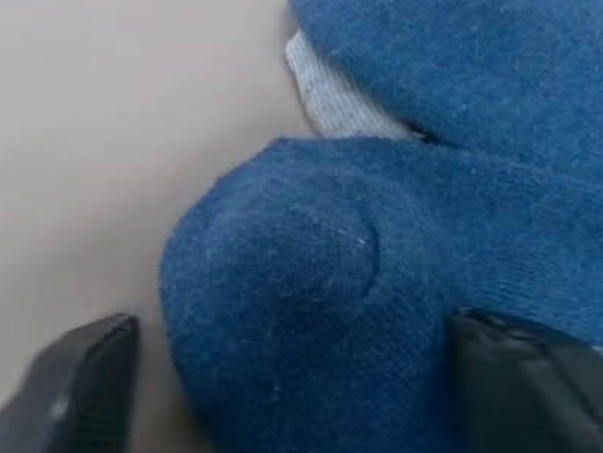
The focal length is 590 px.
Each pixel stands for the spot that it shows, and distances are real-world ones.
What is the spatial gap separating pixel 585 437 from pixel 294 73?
0.101m

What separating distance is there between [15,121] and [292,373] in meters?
0.081

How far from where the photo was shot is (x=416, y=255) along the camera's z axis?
3.87 inches

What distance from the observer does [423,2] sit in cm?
12.3

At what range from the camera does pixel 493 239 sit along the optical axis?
109mm

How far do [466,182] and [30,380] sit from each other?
0.265 feet

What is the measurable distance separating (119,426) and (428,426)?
1.87 inches

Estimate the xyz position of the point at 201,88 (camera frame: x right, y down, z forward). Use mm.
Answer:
(-23, -31, 135)

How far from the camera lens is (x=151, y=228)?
0.360ft

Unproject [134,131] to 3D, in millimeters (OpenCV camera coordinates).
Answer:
(-36, -20, 124)

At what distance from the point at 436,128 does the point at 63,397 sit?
86 mm

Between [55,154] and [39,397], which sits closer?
[39,397]

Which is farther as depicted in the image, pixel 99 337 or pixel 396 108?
pixel 396 108

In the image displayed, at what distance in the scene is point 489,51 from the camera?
12.4 centimetres

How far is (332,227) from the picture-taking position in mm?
93

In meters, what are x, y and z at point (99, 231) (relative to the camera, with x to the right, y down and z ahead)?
(-0.038, 0.001, 0.108)

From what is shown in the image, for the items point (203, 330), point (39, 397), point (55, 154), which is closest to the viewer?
point (39, 397)

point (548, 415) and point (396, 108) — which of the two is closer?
point (548, 415)

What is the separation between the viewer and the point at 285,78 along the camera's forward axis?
0.465ft

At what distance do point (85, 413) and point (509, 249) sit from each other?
7.7cm

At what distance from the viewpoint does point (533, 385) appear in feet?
0.239

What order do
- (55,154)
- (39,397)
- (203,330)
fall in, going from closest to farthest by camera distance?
1. (39,397)
2. (203,330)
3. (55,154)

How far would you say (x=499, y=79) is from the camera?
0.123 m
